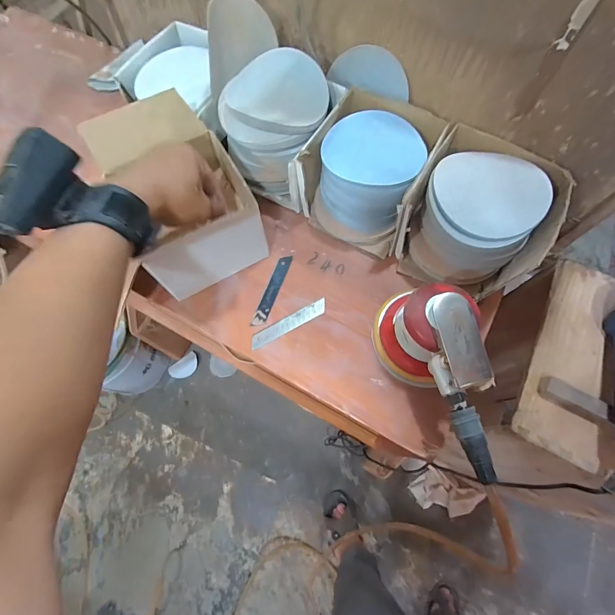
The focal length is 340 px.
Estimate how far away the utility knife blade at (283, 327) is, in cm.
41.2
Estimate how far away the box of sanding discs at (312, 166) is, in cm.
43.0
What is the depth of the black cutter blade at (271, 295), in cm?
43.0
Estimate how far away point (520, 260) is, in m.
0.352
